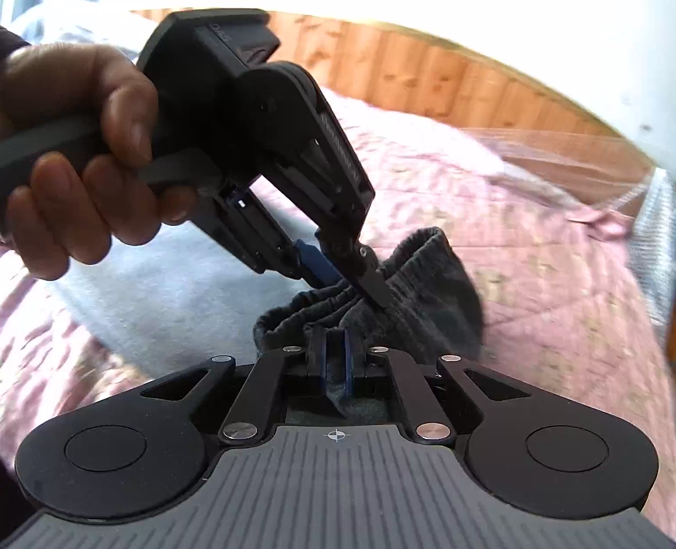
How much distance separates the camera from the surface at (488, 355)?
29.3 cm
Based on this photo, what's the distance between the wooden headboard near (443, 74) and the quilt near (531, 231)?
37.4 cm
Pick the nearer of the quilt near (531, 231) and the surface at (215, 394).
the surface at (215, 394)
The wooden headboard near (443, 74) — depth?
57.7 cm
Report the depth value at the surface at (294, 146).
14.0 cm
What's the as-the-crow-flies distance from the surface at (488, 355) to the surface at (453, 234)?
19.0 cm
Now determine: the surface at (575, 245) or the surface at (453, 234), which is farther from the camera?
the surface at (575, 245)
